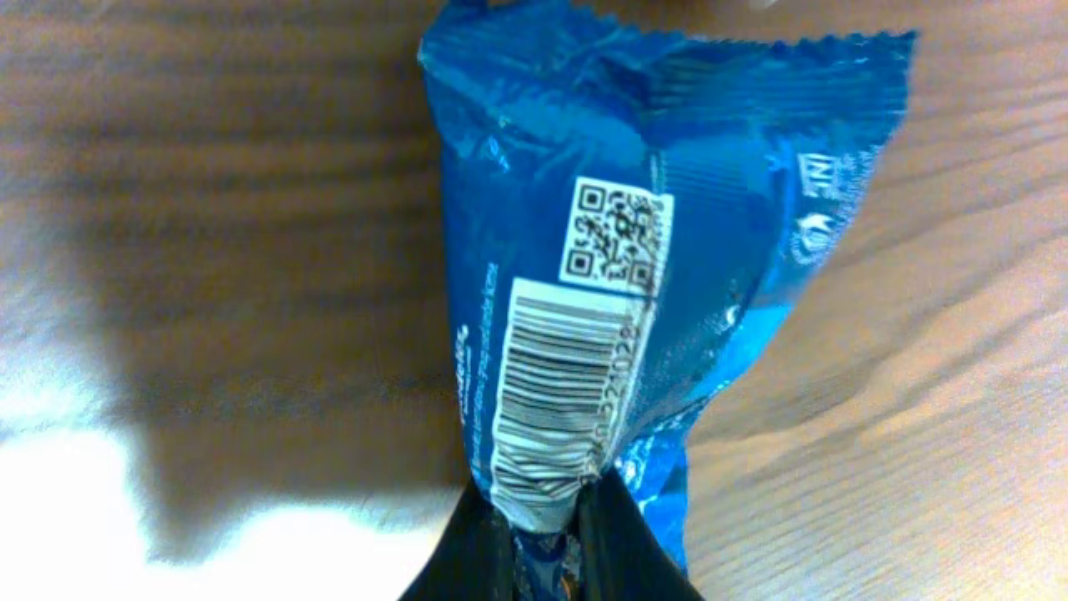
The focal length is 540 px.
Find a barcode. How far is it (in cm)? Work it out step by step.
Location: (576, 333)
Endpoints: (542, 530), (583, 290)
Apparent size = √((583 − 542)² + (530 − 290)²) = 243 px
True size ≈ 3.3 cm
Depth = focal length × true size / apparent size = 540 × 3.3 / 243 = 7.3 cm
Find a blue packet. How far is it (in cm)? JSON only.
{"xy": [661, 156], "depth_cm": 6.7}
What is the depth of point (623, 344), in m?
0.069
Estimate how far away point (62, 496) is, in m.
0.077
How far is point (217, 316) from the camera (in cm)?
7.9
